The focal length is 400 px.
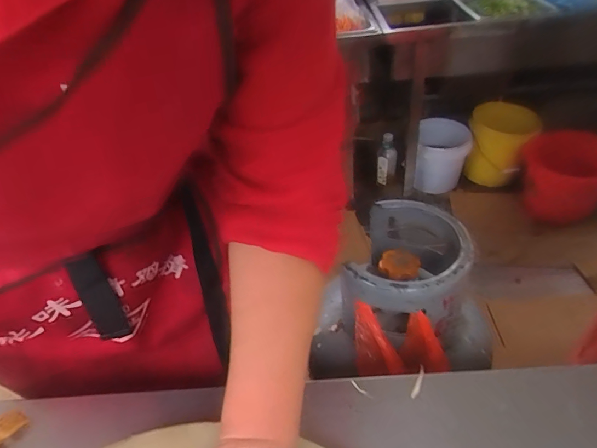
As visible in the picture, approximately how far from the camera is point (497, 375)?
1.321 ft

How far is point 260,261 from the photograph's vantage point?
0.321 metres

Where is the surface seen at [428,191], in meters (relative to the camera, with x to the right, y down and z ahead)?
(0.552, -0.137, 1.695)

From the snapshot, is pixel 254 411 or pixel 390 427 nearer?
pixel 254 411

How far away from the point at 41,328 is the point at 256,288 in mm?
228

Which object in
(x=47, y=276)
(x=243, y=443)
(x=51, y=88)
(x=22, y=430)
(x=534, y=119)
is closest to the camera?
(x=51, y=88)

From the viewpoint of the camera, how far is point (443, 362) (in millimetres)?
542

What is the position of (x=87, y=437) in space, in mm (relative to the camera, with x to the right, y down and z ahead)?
(-218, 222, 412)

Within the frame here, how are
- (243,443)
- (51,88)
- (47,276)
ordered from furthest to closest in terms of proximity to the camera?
(47,276)
(243,443)
(51,88)

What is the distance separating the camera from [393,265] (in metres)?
0.582

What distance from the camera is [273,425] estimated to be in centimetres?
29.7

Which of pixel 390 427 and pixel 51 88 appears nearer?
pixel 51 88

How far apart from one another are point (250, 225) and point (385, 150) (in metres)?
1.494

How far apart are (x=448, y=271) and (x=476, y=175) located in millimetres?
1304

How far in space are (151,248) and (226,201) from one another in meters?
0.128

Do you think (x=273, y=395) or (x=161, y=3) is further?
(x=273, y=395)

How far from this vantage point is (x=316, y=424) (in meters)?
0.376

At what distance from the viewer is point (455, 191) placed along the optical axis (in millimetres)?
1612

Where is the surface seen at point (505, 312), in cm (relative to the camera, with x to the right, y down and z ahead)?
(70.8, 30.5, 136.1)

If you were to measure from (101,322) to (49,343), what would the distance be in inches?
3.10

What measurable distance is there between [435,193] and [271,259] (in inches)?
58.75

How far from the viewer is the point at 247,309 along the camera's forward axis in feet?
1.064

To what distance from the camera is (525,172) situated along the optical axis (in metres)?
1.576
